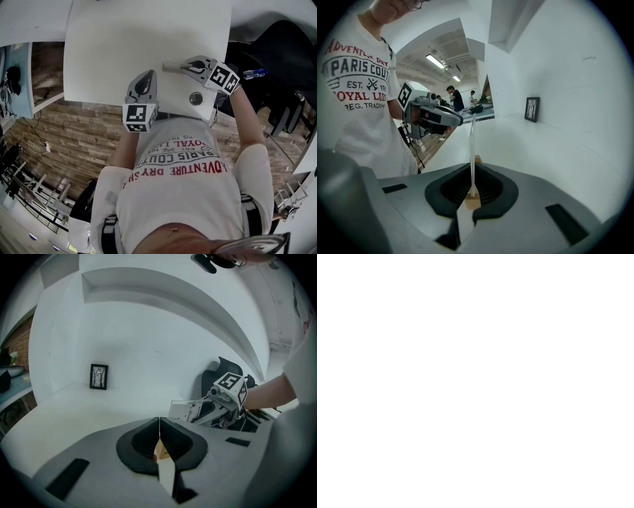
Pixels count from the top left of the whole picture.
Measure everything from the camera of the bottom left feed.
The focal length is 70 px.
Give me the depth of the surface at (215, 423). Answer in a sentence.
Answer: By my estimate, the surface at (215, 423) is 14.6 cm from the camera.
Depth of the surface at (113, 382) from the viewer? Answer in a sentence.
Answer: Along the camera's viewing axis, the surface at (113, 382) is 44.0 cm out.
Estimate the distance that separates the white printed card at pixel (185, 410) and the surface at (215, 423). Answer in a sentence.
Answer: From the white printed card at pixel (185, 410) to the surface at (215, 423) it is 9.5 cm.
